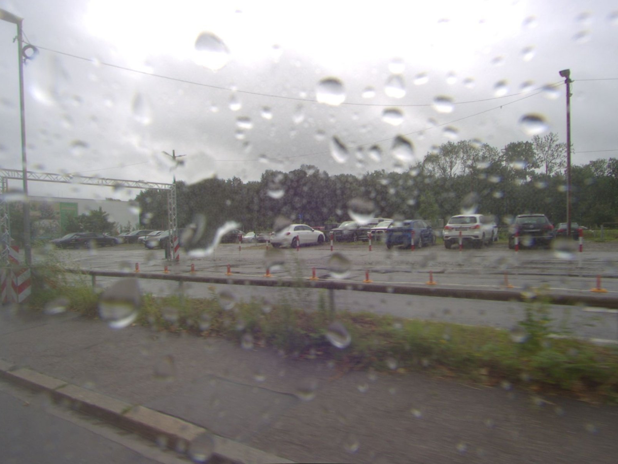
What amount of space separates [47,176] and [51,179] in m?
0.23

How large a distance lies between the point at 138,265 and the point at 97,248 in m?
23.2

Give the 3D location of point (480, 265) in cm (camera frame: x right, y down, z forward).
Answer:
(523, 100, 1151)

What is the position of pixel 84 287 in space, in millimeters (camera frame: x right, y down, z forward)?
(-4164, 990, 7028)

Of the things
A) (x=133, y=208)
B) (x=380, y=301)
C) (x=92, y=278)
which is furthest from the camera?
(x=133, y=208)

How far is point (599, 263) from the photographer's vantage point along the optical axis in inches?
441

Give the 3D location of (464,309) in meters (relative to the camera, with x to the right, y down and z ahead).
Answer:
(2.51, 1.20, 6.09)

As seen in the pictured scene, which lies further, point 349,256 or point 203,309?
point 349,256

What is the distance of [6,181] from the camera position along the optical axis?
11.9m

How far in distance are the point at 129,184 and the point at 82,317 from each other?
407 inches

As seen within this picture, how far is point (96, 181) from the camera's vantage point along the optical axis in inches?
588

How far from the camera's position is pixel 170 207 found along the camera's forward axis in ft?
59.5

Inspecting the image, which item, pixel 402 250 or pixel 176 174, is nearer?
pixel 402 250

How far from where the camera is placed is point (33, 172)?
13054 mm

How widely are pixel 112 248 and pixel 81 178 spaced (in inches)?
809

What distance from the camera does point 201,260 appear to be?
18.0 metres

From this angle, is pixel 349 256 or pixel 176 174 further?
pixel 176 174

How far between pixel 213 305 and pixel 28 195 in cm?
7334

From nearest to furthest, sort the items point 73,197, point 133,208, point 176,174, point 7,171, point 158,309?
1. point 158,309
2. point 7,171
3. point 176,174
4. point 73,197
5. point 133,208

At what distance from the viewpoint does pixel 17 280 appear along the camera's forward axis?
855cm

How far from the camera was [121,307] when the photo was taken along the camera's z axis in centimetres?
665

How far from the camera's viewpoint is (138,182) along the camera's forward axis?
16314 mm

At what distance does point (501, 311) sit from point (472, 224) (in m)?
12.9
